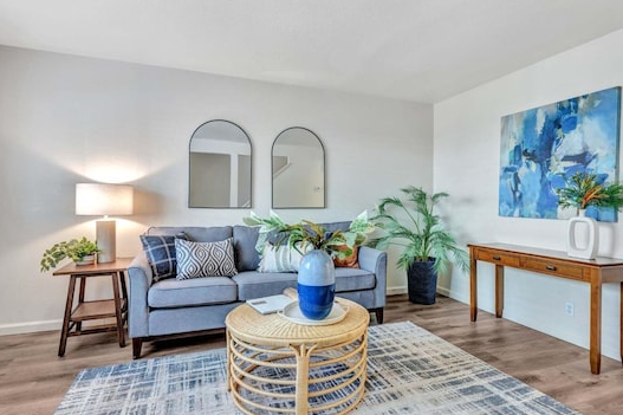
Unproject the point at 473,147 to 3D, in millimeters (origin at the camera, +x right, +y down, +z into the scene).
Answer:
(1787, -660, 3974)

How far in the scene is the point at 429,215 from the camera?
413cm

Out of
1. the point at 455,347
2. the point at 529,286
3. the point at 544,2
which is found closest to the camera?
the point at 544,2

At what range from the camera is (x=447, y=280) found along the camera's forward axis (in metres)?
4.34

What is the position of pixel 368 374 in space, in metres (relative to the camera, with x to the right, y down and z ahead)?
(0.36, 1.06, 2.27)

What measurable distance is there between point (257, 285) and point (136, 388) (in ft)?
3.46

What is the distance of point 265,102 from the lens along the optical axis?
3.90 m

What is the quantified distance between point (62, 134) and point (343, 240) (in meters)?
2.80

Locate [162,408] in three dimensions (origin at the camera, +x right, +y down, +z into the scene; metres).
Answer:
(-0.78, 1.06, 1.94)

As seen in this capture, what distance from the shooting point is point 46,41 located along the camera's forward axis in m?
3.07

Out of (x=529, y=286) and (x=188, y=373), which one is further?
(x=529, y=286)

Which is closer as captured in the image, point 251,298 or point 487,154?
point 251,298

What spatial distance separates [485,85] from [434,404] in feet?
10.7

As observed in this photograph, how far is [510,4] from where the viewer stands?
228cm

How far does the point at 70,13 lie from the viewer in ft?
8.54

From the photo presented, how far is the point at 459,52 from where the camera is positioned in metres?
3.03

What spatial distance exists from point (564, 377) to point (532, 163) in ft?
5.98

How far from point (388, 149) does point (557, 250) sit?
2.10 metres

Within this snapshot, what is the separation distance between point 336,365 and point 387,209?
234cm

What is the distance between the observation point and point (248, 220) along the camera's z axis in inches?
79.4

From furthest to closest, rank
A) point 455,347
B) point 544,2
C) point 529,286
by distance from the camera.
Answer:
point 529,286
point 455,347
point 544,2

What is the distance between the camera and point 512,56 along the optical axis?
3083 mm

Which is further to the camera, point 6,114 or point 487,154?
point 487,154
